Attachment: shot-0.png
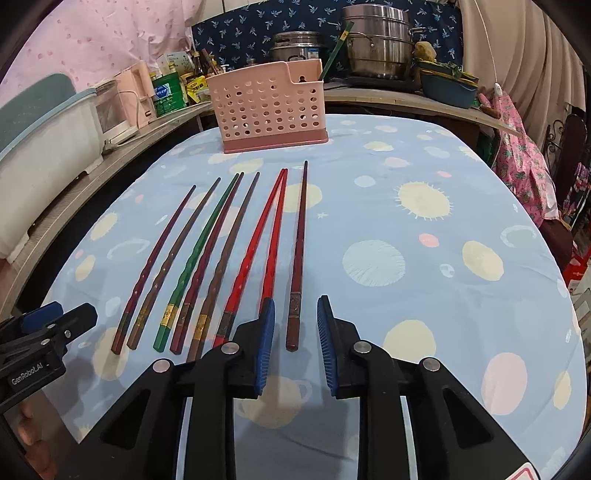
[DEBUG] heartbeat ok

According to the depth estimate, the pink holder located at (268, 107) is 30.8 cm from the camera.
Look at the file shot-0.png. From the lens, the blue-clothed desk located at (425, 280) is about 15.1 cm away.
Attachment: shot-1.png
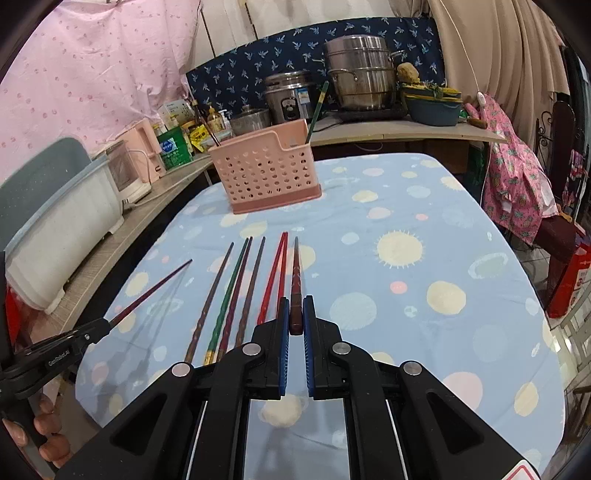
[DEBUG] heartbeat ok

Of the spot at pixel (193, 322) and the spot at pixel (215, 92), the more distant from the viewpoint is the spot at pixel (215, 92).
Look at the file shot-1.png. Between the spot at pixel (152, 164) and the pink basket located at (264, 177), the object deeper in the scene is the spot at pixel (152, 164).
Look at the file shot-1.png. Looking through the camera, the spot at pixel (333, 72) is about 68.5 cm away.
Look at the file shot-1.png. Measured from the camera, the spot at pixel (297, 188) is 42.1 cm away.
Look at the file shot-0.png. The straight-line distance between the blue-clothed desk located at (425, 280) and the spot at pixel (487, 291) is 5.8 cm.
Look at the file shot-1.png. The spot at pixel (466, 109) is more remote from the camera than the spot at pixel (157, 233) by 19.3 cm.
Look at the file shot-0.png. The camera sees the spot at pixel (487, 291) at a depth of 13.2 cm.
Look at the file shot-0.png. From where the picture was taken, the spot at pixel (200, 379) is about 5.9 cm away.
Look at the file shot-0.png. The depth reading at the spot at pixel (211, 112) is 61.8 cm.
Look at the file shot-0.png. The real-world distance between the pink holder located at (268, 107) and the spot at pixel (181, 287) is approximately 29.2 cm.
